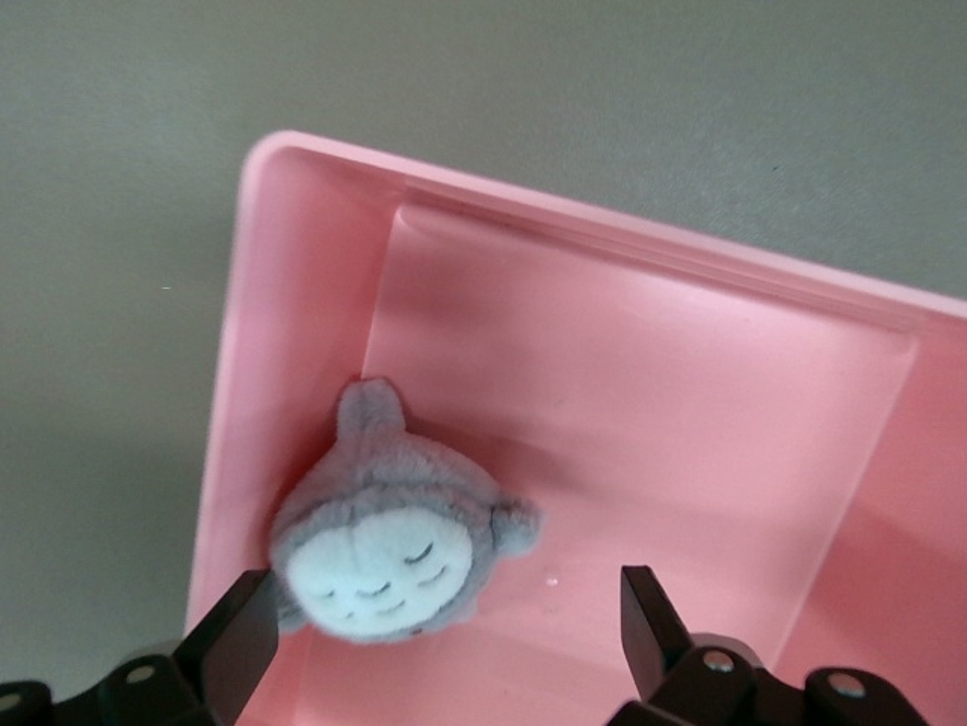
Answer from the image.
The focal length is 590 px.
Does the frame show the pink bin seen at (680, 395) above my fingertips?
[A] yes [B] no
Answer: A
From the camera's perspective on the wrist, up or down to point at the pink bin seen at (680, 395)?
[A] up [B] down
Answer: A
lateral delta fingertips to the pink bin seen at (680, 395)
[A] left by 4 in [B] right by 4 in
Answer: B
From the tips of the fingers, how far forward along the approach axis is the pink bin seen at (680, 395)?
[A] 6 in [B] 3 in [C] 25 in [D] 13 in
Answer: B
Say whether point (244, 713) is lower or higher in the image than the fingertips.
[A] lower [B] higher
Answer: A
